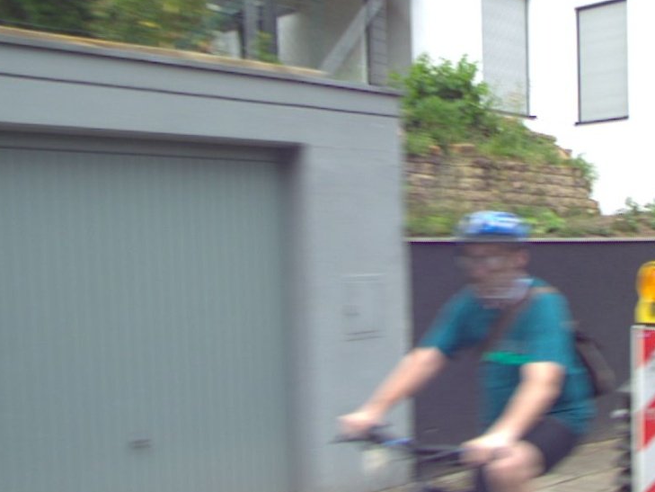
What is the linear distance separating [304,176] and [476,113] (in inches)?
264

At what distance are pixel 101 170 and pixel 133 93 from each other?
0.50 metres

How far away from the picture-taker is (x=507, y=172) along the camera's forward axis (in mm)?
11498

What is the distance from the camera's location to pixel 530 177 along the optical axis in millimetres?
11916

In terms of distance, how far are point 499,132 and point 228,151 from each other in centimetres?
682

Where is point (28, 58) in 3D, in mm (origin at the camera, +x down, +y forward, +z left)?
(-986, 5116, 1645)

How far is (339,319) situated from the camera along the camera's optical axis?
646 centimetres

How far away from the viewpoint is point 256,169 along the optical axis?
20.9 feet

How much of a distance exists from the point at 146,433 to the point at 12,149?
186 centimetres

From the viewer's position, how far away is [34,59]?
5.13 meters

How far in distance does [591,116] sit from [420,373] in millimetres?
16557

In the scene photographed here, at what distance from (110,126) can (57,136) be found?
13.0 inches

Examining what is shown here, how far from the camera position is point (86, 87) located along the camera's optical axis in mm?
5268

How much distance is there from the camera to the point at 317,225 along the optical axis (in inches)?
250

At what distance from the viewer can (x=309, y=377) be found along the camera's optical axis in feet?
21.0

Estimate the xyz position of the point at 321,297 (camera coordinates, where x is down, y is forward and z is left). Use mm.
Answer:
(356, 6374, 37)

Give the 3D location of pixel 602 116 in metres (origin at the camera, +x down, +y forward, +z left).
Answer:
(-2.61, 18.56, -5.78)

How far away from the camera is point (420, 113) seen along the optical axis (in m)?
11.4

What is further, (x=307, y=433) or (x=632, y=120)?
(x=632, y=120)
